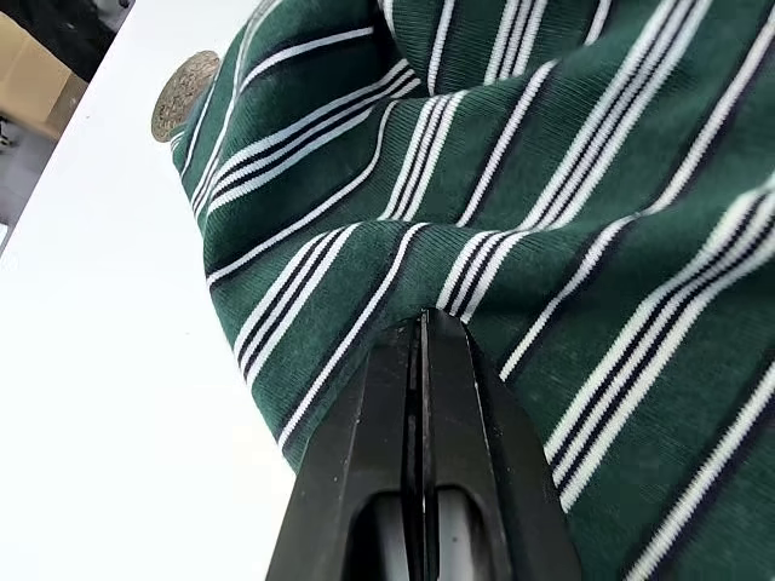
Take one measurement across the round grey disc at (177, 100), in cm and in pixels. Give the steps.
Physical size ≈ 6.7 cm
Edges: (155, 140), (207, 50)
Size in the image = √((207 - 155)² + (140 - 50)²) = 104 px
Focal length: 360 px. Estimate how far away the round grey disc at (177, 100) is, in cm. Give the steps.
Distance from the camera = focal length × physical size / size in the image = 360 × 6.7 / 104 = 23.2 cm
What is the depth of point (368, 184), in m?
0.13
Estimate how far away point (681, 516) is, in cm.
7.4
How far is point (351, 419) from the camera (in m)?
0.06
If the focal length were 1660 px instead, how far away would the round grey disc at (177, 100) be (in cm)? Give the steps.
Distance from the camera = focal length × physical size / size in the image = 1660 × 6.7 / 104 = 106.9 cm
